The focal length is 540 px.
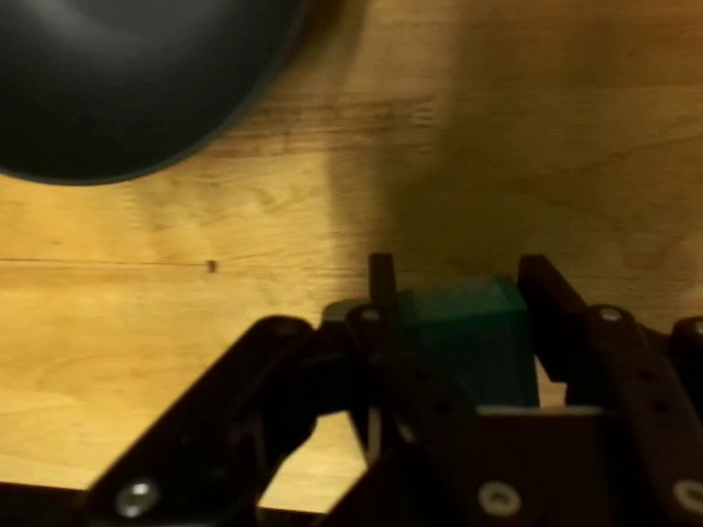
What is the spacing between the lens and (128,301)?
0.840 feet

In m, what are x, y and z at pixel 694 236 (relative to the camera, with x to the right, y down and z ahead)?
(0.128, -0.010, 0.198)

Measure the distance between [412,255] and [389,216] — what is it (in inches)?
0.75

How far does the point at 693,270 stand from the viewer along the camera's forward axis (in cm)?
20.3

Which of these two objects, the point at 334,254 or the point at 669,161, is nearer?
the point at 669,161

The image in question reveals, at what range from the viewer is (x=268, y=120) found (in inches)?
8.32

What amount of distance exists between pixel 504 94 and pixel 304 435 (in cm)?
13.9

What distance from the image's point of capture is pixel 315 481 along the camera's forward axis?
275 millimetres

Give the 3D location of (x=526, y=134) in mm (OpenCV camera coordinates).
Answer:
(64, -47, 196)

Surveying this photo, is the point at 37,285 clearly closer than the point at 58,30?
No

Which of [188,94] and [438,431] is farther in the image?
[188,94]

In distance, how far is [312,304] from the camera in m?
0.238

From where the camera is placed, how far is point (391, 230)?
0.718 feet

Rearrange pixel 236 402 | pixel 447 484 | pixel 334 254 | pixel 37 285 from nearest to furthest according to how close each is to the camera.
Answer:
pixel 447 484 → pixel 236 402 → pixel 334 254 → pixel 37 285

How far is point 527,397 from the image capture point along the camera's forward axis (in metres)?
0.150

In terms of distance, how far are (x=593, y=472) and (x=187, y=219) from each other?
0.637ft

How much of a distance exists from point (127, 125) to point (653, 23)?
17.9cm

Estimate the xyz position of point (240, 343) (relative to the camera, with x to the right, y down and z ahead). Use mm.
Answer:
(-23, 17, 112)

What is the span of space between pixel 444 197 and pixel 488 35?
0.196 ft

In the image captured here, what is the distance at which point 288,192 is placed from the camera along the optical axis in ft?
0.726

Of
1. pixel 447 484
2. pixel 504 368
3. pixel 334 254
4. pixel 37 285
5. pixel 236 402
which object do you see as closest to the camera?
pixel 447 484

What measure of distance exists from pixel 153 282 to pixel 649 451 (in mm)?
221

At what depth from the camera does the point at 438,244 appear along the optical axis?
217 mm
